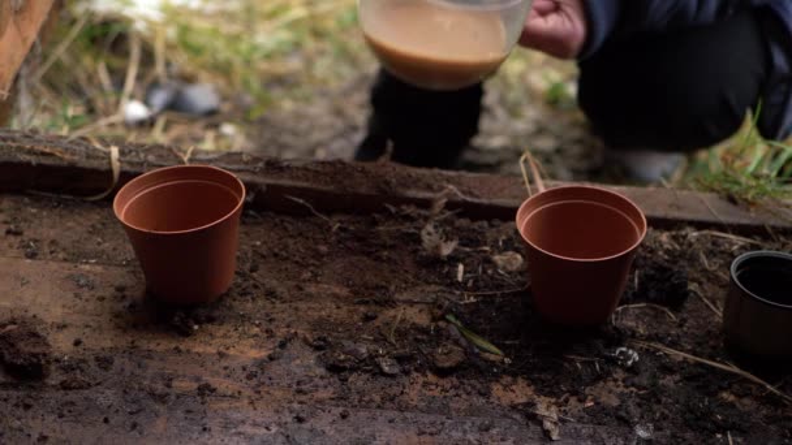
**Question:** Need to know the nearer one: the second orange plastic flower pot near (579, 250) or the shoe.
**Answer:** the second orange plastic flower pot

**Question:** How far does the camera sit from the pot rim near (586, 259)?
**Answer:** approx. 106.0 cm

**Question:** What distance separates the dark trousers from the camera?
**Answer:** approx. 139.4 cm

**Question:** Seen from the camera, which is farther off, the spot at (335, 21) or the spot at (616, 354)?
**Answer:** the spot at (335, 21)

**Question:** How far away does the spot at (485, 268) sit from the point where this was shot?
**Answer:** approx. 113.8 cm

